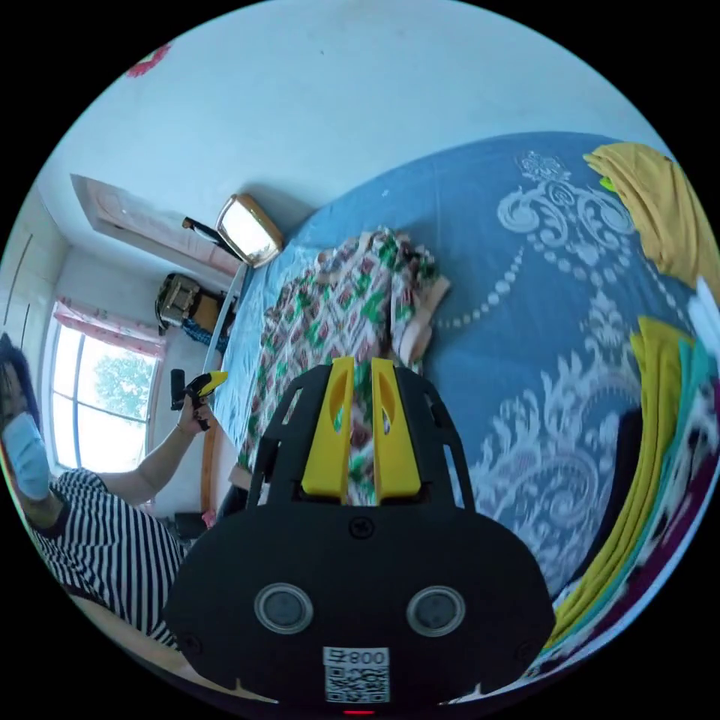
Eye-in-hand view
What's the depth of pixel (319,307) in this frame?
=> Somewhere near 22.0 inches.
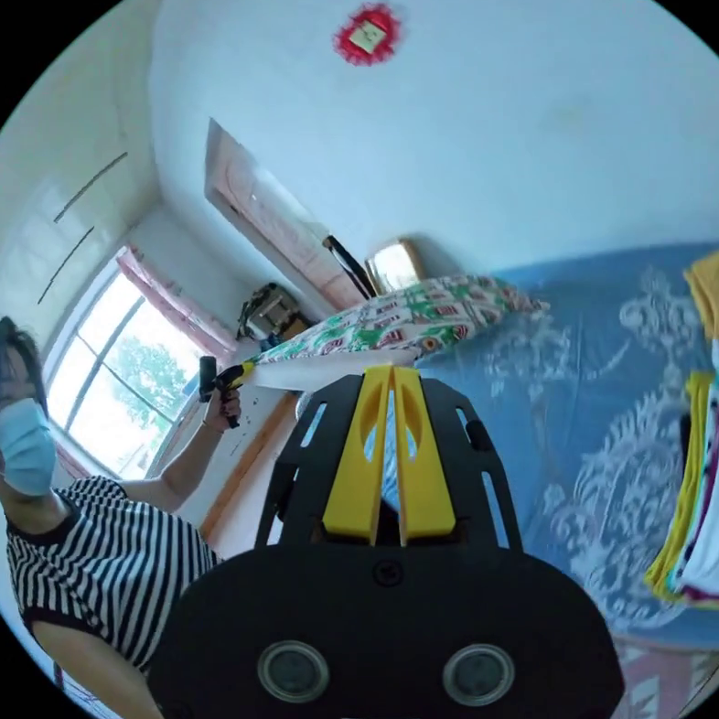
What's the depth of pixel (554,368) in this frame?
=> Somewhere near 21.6 inches.
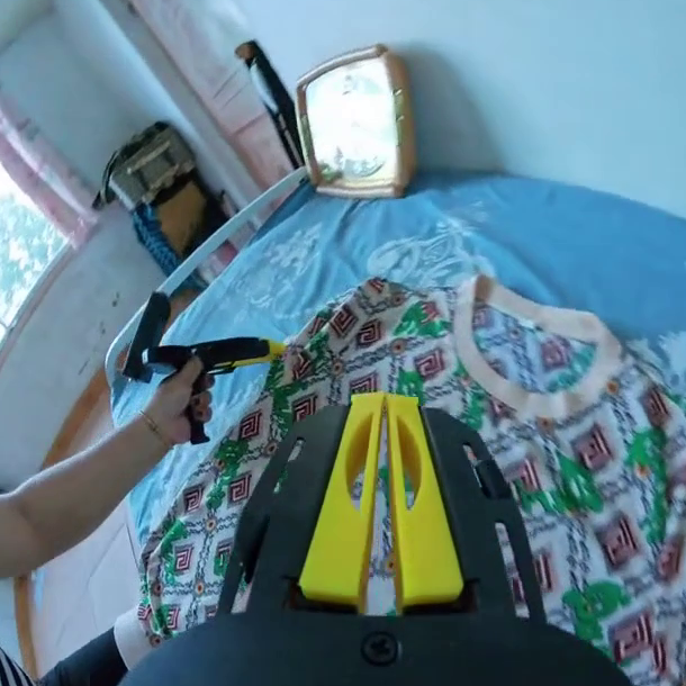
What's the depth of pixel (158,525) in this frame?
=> Somewhere near 16.7 inches.
